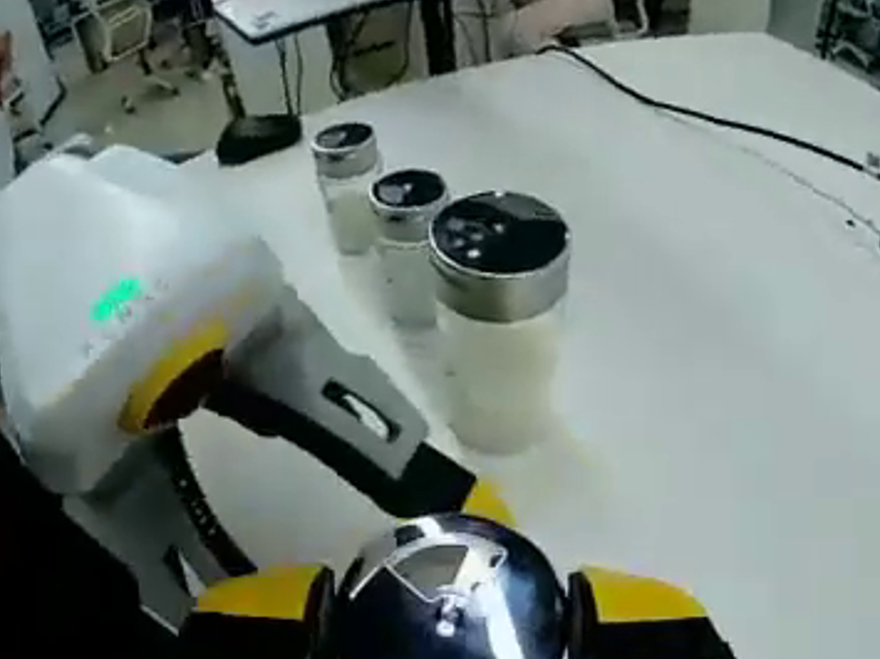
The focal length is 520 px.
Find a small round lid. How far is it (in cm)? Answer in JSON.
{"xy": [497, 246], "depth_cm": 18.7}
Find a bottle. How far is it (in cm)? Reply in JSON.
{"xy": [410, 196], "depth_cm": 27.4}
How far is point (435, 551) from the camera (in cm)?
10.7
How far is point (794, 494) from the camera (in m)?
0.230
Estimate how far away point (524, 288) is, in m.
0.183
